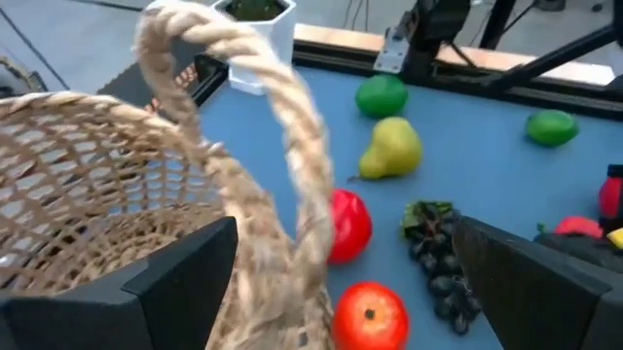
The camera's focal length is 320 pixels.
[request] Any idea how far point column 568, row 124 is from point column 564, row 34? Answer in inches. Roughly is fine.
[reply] That's roughly 111 in.
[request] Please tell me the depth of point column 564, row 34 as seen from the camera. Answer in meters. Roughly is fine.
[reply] That's 2.49 m.
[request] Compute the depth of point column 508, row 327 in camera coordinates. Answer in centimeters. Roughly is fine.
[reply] Point column 508, row 327 sits about 8 cm away.
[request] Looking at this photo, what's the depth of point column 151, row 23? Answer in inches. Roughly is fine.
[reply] 4 in from the camera.
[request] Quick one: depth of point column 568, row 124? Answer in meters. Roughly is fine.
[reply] Estimated at 0.46 m.
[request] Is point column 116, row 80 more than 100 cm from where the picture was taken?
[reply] Yes
